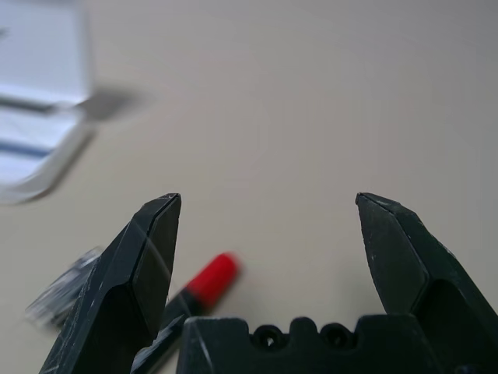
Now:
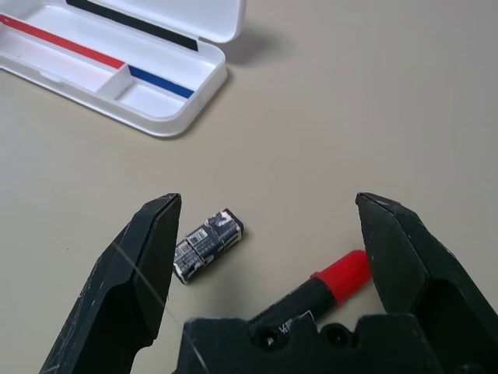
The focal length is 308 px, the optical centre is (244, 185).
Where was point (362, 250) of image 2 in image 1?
[228, 254]
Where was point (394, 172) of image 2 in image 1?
[247, 184]
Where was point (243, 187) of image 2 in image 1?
[111, 227]
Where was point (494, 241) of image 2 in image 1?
[331, 219]
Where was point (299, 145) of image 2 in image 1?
[162, 179]
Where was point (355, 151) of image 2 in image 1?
[212, 174]
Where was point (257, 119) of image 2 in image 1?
[120, 165]
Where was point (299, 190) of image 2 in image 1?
hidden
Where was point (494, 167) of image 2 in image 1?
[324, 164]
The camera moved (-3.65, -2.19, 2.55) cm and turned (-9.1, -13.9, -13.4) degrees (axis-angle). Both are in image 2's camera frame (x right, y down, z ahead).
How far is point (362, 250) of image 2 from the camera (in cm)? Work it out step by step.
Match in image 1: (228, 254)
Lens distortion: small
Without the rotation = (228, 254) rotated by (9.1, 13.9, 13.4) degrees = (293, 208)
Parallax in x = 293 - 362 = -69 px
Pixels from centre = 293 - 244 = 49 px
Depth = (focal length * move right - pixels from centre * move ahead) / parallax = (308 * (-3.65) - 49 * 2.55) / (-69) = (-1124.2 - 124.95) / (-69) = -1249.15 / (-69) = 18.1 cm
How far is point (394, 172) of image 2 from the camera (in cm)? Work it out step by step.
Match in image 1: (247, 184)
Lens distortion: small
Without the rotation = (247, 184) rotated by (9.1, 13.9, 13.4) degrees = (329, 144)
Parallax in x = 329 - 394 = -65 px
Pixels from centre = 329 - 244 = 85 px
Depth = (focal length * move right - pixels from centre * move ahead) / parallax = (308 * (-3.65) - 85 * 2.55) / (-65) = (-1124.2 - 216.75) / (-65) = -1340.95 / (-65) = 20.6 cm
